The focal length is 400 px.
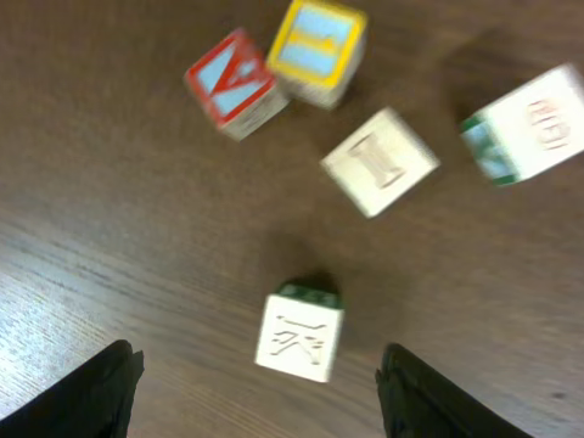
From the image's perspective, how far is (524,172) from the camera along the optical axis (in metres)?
0.150

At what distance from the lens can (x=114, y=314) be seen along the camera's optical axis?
0.674 ft

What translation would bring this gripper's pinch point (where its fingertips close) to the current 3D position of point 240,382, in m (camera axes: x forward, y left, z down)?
(0.101, 0.017, 0.047)

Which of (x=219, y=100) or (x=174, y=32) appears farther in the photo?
(x=174, y=32)

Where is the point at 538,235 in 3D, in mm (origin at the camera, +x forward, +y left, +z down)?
(176, -104, 7)

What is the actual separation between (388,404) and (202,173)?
14.1 centimetres

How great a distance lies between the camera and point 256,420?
19.5cm

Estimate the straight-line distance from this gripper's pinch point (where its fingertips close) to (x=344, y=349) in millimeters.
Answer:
103

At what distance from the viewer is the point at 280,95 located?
0.573 ft

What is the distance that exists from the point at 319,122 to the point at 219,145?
0.051 m

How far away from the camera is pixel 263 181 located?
19.3 cm

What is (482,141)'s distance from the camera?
163 mm

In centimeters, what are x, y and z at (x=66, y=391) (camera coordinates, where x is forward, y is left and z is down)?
(6.5, 3.9, 3.0)

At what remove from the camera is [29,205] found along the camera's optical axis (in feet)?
0.698

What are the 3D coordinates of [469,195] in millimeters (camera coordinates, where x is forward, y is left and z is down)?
(180, -77, -10)

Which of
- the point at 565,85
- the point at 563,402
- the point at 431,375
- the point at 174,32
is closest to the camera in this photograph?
the point at 431,375

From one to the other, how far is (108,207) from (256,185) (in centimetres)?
8.3

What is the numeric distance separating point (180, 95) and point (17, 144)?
10.4 centimetres

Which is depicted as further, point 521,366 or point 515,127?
point 521,366

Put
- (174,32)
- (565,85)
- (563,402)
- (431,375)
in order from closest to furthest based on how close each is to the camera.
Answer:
1. (431,375)
2. (565,85)
3. (563,402)
4. (174,32)

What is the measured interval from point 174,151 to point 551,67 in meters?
0.174

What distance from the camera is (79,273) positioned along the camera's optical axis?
0.683 ft

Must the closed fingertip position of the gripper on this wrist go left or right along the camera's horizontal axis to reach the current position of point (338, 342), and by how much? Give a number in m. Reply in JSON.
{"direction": "right", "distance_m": 0.031}

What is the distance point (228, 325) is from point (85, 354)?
86 millimetres

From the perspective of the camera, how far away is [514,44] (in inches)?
6.96

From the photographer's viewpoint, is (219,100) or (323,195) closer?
(219,100)

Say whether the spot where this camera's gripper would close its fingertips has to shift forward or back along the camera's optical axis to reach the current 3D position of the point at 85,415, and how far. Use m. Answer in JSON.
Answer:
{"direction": "back", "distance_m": 0.028}
